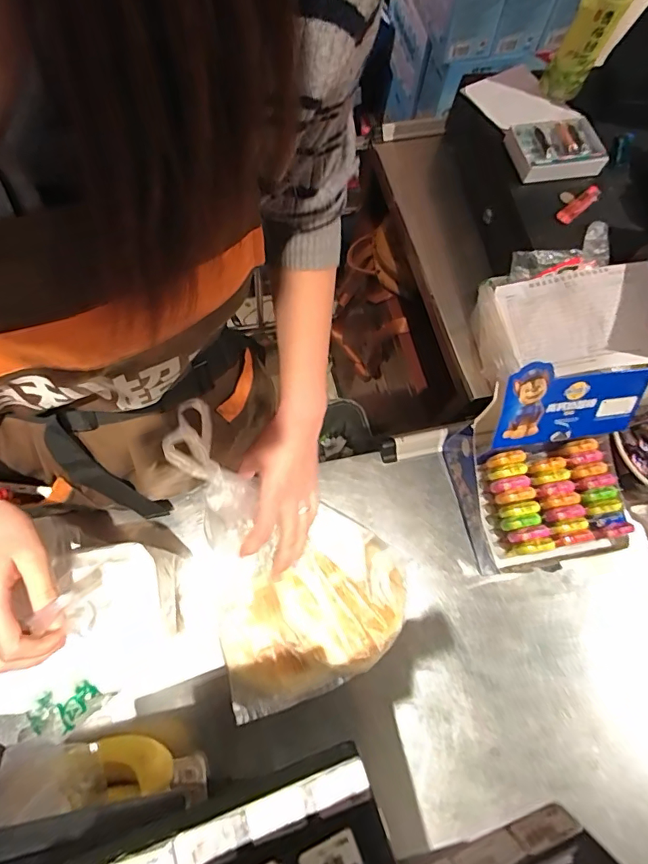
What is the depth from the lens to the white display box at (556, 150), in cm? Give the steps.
Edges: (509, 157), (603, 144)
Physical size across the line of sight: about 14.3 cm
Apparent size = sqrt((603 - 509)^2 + (157 - 144)^2) = 95 px
Focal length: about 480 px
Depth = focal length * physical size / apparent size = 480 * 14.3 / 95 = 72.3 cm
